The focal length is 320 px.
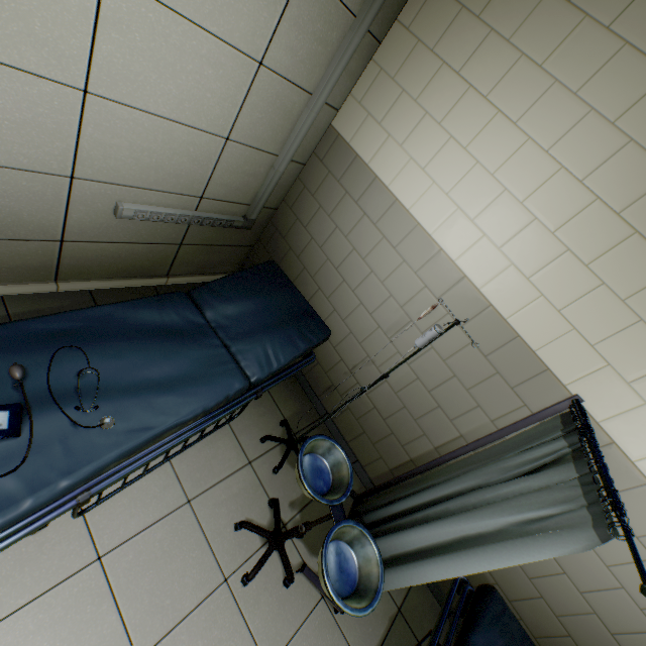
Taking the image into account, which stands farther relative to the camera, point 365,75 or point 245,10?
point 365,75

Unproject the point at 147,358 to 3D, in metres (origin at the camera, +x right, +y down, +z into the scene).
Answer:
(-0.88, 0.18, 1.62)

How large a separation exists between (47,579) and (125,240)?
2023 mm

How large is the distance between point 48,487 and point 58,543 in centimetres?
84

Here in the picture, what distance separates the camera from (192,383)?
1675 millimetres

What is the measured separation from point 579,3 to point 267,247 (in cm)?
260

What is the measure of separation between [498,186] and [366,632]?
307 centimetres

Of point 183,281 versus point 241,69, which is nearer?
point 241,69

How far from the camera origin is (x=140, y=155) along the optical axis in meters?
1.95

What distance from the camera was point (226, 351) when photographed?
1.91 m

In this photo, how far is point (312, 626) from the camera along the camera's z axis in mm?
2049

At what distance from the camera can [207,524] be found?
2051mm

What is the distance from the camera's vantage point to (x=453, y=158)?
2.10 meters

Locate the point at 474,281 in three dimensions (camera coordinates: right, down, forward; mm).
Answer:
(1004, -277, 2135)

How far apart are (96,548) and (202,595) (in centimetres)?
63

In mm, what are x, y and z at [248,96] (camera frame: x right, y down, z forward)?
(-466, -1422, 2027)

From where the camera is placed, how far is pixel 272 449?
8.63 ft

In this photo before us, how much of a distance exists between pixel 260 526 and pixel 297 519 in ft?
0.99

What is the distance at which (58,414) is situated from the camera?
4.15 feet

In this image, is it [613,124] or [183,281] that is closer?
[613,124]

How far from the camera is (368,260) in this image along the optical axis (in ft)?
8.48

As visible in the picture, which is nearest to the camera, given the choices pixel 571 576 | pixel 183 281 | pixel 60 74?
pixel 60 74

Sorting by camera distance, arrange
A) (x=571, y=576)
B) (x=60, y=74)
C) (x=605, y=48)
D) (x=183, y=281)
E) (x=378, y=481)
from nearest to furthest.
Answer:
(x=60, y=74), (x=605, y=48), (x=571, y=576), (x=378, y=481), (x=183, y=281)
